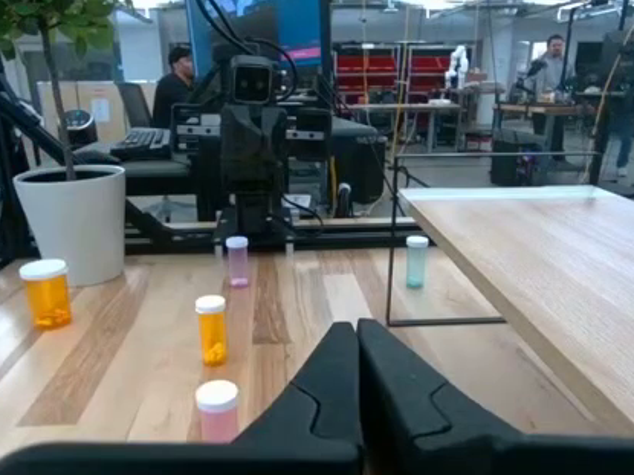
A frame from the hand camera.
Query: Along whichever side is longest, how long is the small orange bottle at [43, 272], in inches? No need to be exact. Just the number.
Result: 3
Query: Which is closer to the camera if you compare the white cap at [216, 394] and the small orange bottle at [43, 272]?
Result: white cap
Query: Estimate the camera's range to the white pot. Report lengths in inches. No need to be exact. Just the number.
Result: 23
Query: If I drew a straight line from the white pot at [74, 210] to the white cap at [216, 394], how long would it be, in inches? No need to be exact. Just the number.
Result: 15
